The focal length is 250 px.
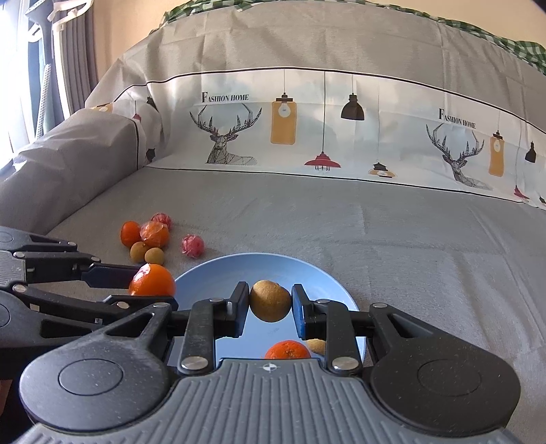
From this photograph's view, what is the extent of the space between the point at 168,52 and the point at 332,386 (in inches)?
30.98

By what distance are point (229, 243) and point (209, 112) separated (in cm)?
42.5

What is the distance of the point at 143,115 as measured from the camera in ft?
1.751

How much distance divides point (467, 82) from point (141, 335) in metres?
0.786

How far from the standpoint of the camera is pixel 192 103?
1.956 feet

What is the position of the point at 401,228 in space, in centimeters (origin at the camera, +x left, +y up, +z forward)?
(-20.4, 0.1, 36.2)

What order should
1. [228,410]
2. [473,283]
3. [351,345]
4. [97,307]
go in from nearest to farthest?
1. [228,410]
2. [351,345]
3. [97,307]
4. [473,283]

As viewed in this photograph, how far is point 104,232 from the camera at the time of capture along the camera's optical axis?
36.7 centimetres

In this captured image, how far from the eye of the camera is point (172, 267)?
0.309 meters

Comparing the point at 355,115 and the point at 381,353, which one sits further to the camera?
the point at 355,115

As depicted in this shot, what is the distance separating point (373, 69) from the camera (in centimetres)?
49.2

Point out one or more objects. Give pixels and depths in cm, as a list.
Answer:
- small brown longan (270, 301): 13.0 cm
- plate (212, 277): 27.4 cm

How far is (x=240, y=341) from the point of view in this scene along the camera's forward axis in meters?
0.225

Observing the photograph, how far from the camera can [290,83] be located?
0.544 m

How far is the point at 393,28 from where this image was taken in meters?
0.437

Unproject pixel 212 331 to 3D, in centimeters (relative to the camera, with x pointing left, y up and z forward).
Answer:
(1.8, -3.2, 7.6)

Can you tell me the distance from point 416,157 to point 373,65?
24.9 centimetres

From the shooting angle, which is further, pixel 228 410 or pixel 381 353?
pixel 381 353
